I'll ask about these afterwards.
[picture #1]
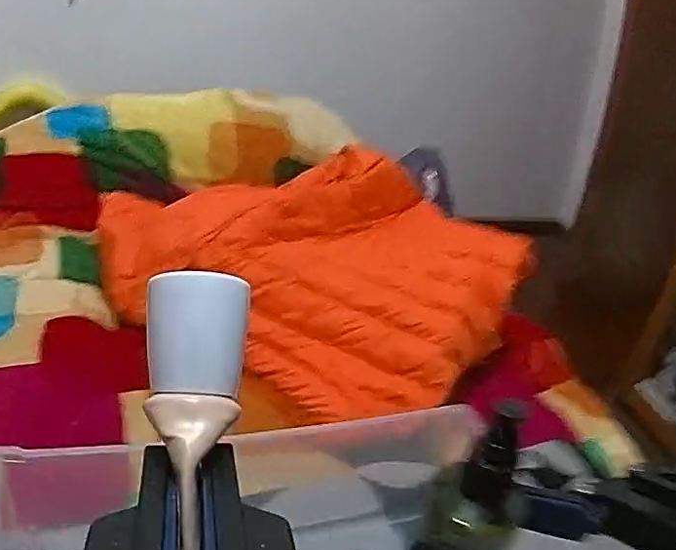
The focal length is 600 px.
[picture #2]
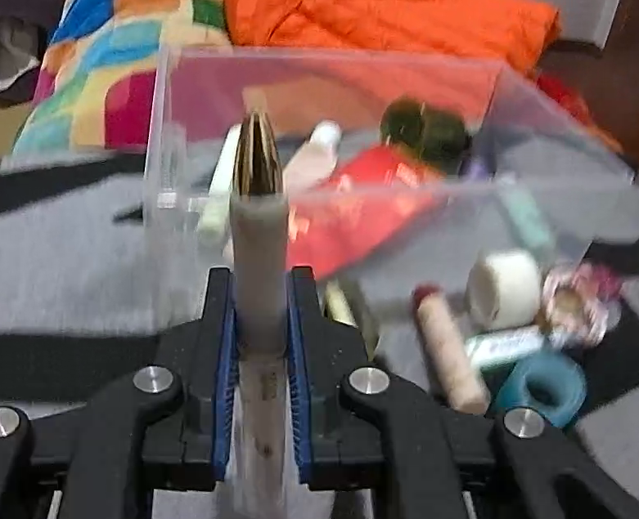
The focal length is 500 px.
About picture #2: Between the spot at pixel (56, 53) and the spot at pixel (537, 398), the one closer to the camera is the spot at pixel (537, 398).
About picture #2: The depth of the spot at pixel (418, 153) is 32.6 cm.
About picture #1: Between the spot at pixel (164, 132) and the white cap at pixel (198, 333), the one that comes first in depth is the white cap at pixel (198, 333).
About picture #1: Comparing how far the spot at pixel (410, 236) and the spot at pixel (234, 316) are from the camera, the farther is the spot at pixel (410, 236).
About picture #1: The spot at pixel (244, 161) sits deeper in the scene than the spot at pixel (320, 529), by 59.0 cm.
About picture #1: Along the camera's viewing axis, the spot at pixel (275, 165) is 94.1 cm out.
